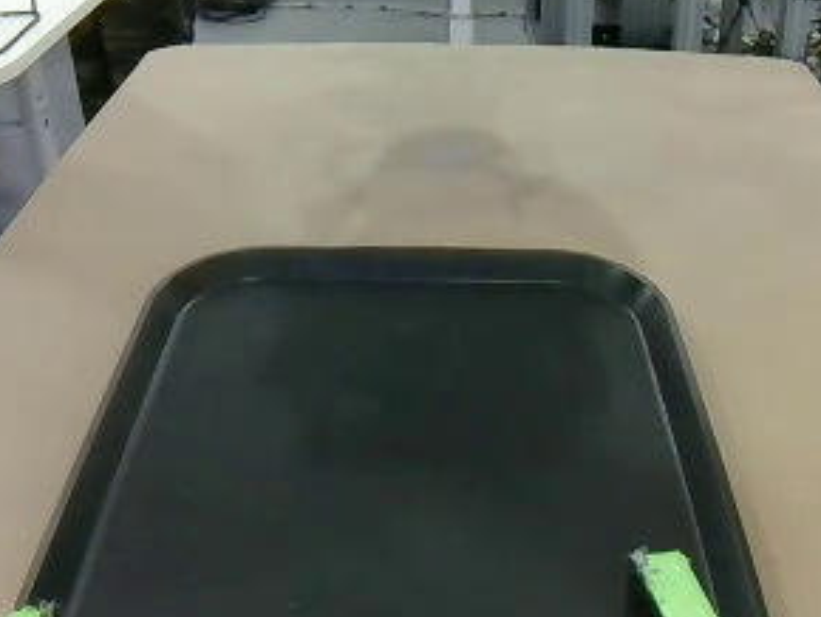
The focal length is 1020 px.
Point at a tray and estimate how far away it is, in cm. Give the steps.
Position in the image: (369, 482)
Opposite edges: (43, 553), (745, 553)
Size in the image = 745 - 43 = 702 px
Actual size ≈ 26.8 cm
Depth = focal length * actual size / size in the image = 1020 * 26.8 / 702 = 38.9 cm
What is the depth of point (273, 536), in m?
0.393
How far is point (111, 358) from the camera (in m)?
0.493
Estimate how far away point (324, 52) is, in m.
0.843
